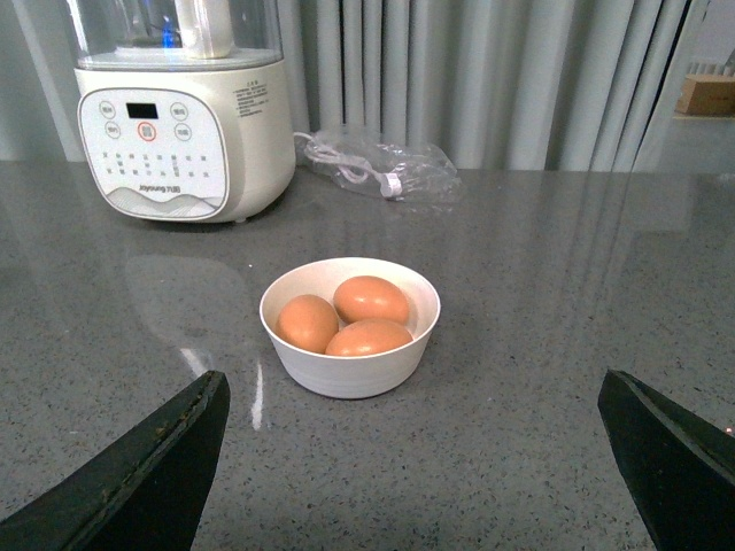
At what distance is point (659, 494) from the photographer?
8.3 cm

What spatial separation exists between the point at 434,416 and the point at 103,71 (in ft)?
1.407

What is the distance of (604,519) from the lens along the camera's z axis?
0.222m

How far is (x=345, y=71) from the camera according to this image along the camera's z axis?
65.4 centimetres

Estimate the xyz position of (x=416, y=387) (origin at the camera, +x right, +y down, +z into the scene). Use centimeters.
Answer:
(3.1, 7.0, 30.0)

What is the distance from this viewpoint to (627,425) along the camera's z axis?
3.57 inches

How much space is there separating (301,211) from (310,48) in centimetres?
26.7

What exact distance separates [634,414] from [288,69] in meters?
0.664

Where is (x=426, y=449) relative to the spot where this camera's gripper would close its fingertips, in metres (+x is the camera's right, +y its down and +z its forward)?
(0.025, 0.073, 0.158)

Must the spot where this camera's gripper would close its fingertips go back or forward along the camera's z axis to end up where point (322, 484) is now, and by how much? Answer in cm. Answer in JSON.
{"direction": "forward", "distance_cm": 13.9}

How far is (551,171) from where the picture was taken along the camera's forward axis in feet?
2.305

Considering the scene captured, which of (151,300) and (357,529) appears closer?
(357,529)

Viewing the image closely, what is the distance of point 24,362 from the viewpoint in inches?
12.68

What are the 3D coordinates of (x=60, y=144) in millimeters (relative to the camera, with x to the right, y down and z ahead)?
(-516, -231, 759)

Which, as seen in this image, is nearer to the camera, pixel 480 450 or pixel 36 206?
pixel 480 450

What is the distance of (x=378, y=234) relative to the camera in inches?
19.92

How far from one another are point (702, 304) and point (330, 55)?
542 millimetres

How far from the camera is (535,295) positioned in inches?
15.64

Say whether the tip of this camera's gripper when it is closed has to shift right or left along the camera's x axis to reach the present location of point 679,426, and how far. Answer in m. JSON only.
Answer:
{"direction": "right", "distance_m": 0.046}

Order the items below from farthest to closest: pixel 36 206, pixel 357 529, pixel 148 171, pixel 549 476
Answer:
pixel 36 206, pixel 148 171, pixel 549 476, pixel 357 529

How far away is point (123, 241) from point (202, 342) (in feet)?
0.725

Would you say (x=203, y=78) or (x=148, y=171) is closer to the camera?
(x=203, y=78)

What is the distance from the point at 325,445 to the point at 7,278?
1.201ft

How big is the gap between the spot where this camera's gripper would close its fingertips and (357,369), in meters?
0.166

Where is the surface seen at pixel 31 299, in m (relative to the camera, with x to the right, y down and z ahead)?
(-0.292, 0.015, 0.392)

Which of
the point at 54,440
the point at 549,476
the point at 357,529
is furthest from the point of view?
the point at 54,440

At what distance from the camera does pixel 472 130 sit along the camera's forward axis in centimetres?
70.3
